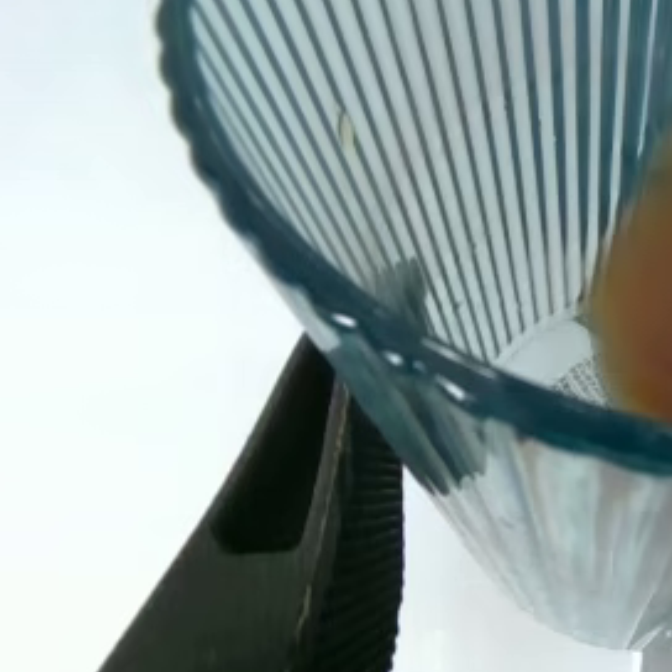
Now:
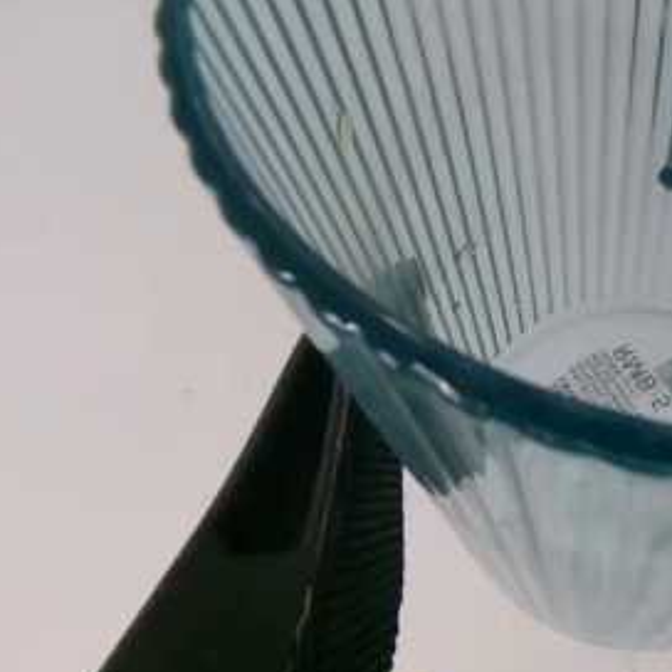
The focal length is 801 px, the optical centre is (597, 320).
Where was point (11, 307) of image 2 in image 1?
out of view
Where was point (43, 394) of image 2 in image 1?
out of view
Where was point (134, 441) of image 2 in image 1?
out of view
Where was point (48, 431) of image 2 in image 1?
out of view
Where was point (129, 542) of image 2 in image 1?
out of view
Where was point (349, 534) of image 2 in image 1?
on the gripper
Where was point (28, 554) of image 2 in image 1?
out of view
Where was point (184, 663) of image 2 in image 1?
on the gripper
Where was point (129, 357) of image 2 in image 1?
out of view
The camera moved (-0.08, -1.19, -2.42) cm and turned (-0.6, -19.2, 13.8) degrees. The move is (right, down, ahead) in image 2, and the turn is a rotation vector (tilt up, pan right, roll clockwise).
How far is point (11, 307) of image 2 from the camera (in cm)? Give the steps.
In image 1: out of view, so can't triangulate
Estimated depth: about 46.3 cm
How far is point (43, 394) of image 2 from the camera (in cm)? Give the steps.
In image 1: out of view, so can't triangulate
Estimated depth: about 47.3 cm
